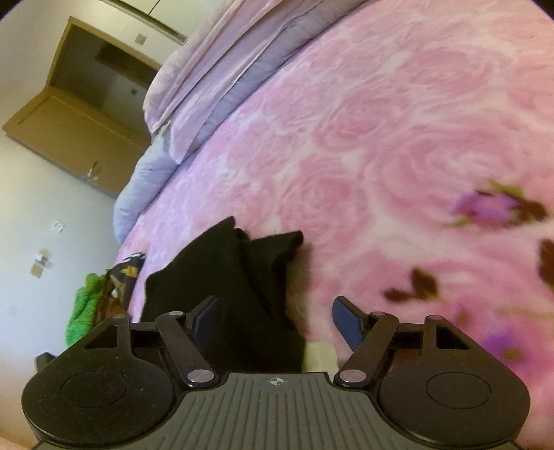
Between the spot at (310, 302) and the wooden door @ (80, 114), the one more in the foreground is the spot at (310, 302).
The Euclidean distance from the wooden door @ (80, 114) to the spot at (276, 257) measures 284.9 centimeters.
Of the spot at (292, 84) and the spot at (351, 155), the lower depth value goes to the spot at (351, 155).
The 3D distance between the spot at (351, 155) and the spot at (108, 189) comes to 220.0 centimeters.
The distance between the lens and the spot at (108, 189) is 184.0 centimeters.
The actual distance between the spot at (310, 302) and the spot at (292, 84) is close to 44.1 centimeters.
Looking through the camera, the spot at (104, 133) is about 200.2 centimeters away.
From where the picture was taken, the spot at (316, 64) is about 40.6 centimeters away.
